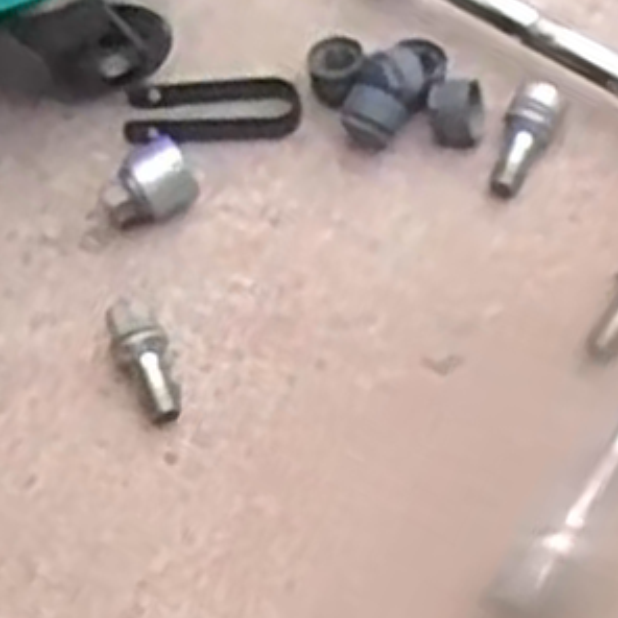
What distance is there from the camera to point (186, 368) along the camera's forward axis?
2.057ft

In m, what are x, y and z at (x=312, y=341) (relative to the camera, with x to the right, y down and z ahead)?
(0.001, 0.013, 0.631)

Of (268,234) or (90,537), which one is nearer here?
(90,537)

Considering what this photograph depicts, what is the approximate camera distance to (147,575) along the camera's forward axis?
58.7cm

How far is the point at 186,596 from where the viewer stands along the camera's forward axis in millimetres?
581

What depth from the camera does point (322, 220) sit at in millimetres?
659

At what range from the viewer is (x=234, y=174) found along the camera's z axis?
0.67 meters

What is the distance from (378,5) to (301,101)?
0.232 feet

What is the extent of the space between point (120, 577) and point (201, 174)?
0.17 meters

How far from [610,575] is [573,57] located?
0.23 metres

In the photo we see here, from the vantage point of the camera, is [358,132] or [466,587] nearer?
[466,587]

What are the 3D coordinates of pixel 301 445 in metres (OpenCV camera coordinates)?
(-0.003, 0.053, 0.609)

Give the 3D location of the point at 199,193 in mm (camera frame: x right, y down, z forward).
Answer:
(-45, -48, 660)

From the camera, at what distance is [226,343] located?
2.078 feet

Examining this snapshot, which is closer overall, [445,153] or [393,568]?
[393,568]

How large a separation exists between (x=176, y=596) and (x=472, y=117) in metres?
0.25

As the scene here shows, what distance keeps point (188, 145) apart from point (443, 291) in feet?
0.41

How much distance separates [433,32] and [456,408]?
192 millimetres

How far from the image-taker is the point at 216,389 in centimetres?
62.2

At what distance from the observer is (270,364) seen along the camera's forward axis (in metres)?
0.63

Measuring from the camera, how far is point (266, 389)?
621mm
